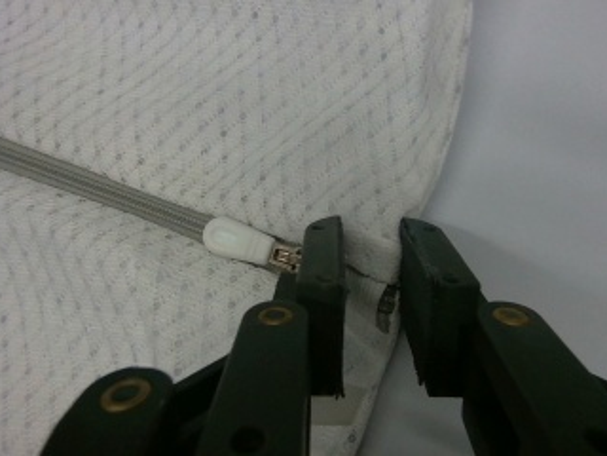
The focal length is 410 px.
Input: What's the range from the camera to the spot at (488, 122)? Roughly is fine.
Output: 0.12 meters
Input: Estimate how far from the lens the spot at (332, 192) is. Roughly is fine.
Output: 0.11 meters
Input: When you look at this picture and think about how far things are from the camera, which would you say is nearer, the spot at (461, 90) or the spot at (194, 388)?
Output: the spot at (194, 388)
